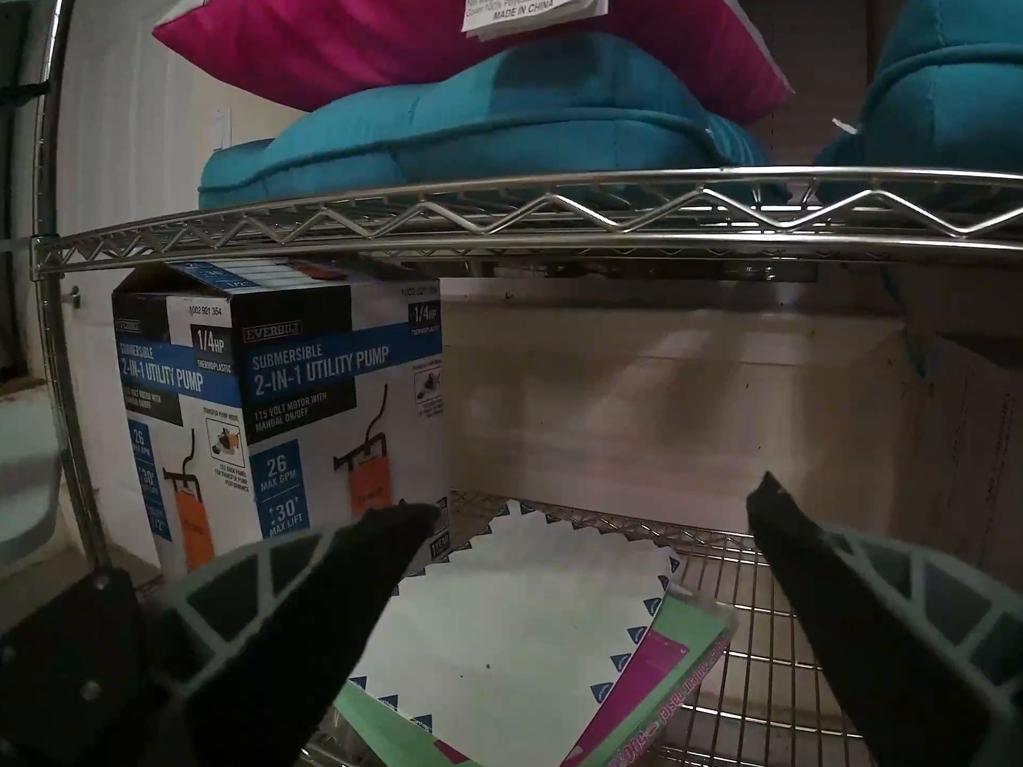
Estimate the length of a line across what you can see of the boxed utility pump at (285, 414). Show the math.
True span ≈ 30.1 cm
Edge pixels: (128, 422), (442, 408)
Apparent span = √((442 - 128)² + (422 - 408)²) = 314 px
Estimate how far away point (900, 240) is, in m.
0.16
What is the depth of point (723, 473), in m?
0.73
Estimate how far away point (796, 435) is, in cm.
68.6
